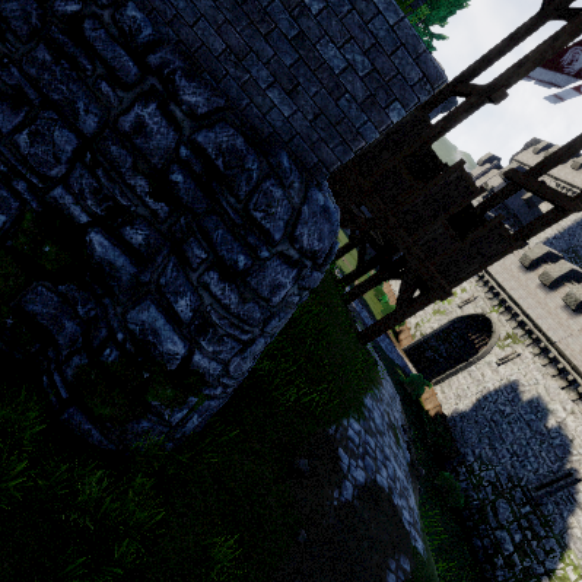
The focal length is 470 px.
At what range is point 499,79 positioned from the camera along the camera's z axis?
37.3 feet

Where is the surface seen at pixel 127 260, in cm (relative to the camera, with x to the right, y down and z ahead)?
(-213, -41, 581)

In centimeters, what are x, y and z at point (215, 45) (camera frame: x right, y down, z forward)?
(-90, -288, 522)

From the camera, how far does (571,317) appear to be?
28806 millimetres

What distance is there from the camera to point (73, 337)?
6.01m

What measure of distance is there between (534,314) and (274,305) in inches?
1138

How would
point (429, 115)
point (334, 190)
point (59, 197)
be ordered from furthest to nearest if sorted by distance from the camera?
point (429, 115) → point (334, 190) → point (59, 197)

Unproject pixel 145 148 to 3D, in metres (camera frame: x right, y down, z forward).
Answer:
(-1.78, -1.74, 5.38)

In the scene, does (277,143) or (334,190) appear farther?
(334,190)

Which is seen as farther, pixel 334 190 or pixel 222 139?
pixel 334 190

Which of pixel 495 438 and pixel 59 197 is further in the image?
pixel 495 438

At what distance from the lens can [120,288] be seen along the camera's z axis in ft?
19.4

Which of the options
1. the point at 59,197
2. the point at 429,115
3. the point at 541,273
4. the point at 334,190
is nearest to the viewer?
the point at 59,197

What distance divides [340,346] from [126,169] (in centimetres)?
783

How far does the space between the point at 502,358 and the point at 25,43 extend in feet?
101

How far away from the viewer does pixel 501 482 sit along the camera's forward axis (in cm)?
2477

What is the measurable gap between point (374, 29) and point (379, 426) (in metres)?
8.98

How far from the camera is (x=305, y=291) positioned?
21.3ft

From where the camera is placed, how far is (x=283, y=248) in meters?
5.78

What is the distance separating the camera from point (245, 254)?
18.6 feet

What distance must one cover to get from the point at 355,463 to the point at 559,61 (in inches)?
486

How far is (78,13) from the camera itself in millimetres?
4914

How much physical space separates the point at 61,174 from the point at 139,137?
1093 millimetres
